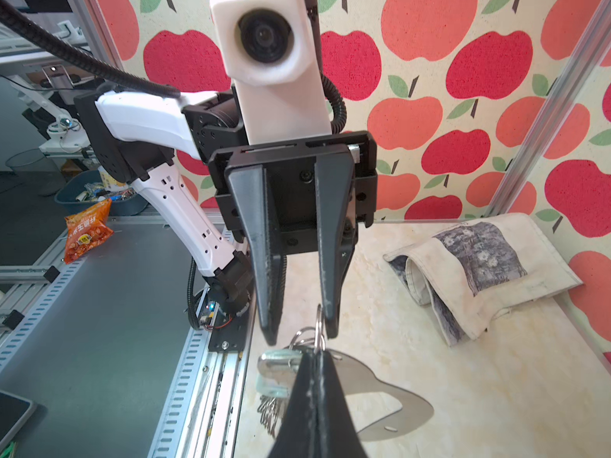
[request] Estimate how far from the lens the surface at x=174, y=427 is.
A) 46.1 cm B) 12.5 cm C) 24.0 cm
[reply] A
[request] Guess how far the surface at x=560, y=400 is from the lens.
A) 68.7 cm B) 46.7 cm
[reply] B
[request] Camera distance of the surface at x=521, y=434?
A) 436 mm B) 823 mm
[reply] A
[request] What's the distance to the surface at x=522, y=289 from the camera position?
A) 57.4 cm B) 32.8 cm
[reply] A
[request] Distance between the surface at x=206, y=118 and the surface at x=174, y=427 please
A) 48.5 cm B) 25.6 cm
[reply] A
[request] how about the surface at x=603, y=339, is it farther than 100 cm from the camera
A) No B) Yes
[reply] A
